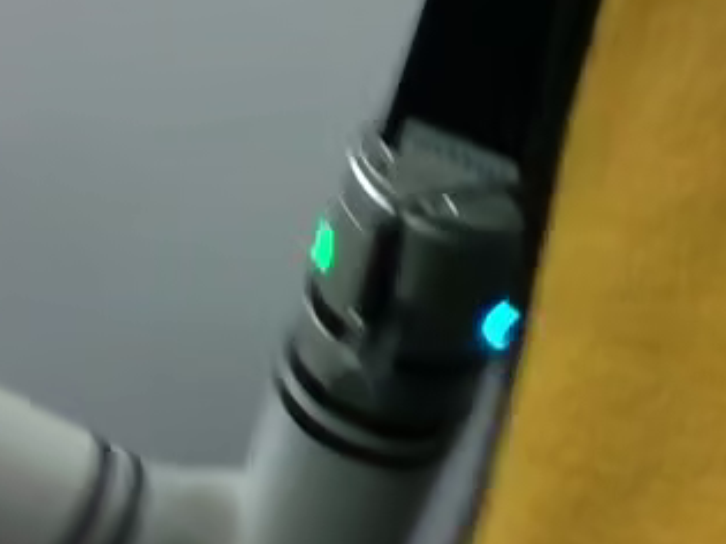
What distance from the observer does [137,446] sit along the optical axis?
2.236 feet

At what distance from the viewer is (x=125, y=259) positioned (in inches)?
26.57

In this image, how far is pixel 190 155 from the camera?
0.67 m

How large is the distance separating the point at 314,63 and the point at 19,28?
14.4 centimetres

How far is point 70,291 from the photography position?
679 millimetres

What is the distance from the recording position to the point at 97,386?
68.1 cm

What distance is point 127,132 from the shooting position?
670 millimetres

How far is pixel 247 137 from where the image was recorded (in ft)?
2.18

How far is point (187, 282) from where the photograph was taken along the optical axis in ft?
2.21

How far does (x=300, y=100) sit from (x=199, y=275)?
0.319ft

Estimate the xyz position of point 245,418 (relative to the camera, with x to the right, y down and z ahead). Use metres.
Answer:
(-0.057, 0.071, 0.676)

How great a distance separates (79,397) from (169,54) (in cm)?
17.3

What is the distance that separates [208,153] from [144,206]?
0.04m

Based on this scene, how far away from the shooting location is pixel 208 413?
2.219 feet

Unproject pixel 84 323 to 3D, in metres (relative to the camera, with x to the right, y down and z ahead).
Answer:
(-0.136, 0.025, 0.679)

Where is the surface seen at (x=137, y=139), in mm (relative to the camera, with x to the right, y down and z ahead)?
(-108, -64, 670)
